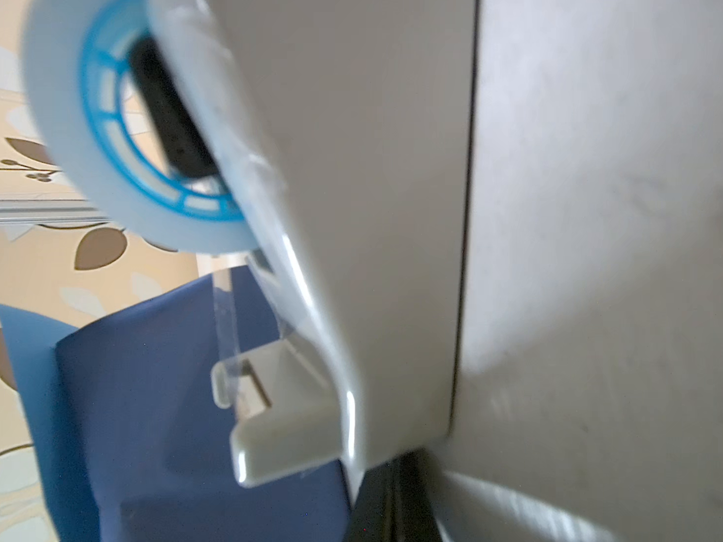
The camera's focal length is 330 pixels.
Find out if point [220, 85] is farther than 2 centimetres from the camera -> yes
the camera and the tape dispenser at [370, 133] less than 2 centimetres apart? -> no
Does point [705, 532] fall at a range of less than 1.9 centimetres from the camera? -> no
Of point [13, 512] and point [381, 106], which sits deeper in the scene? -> point [13, 512]
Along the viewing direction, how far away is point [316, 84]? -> 4.7 centimetres
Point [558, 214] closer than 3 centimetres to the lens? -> no
